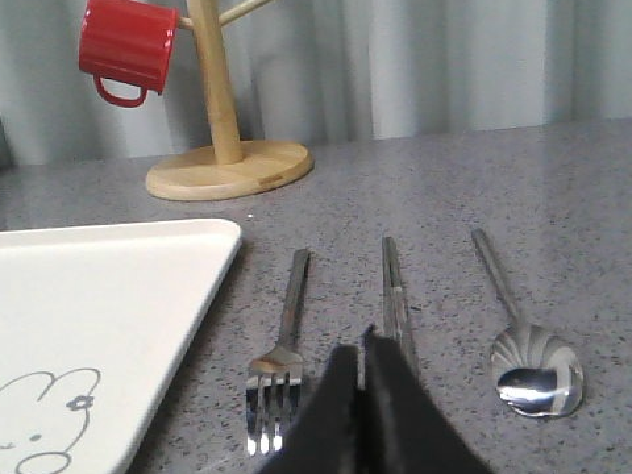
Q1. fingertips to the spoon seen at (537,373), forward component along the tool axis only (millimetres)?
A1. 133 mm

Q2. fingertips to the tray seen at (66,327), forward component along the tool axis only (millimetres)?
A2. 210 mm

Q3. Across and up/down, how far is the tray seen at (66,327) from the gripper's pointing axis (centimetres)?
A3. left 16.0 cm, down 11.1 cm

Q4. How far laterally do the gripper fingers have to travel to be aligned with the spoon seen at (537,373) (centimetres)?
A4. right 7.3 cm

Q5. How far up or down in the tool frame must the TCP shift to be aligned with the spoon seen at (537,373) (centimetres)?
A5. down 8.7 cm

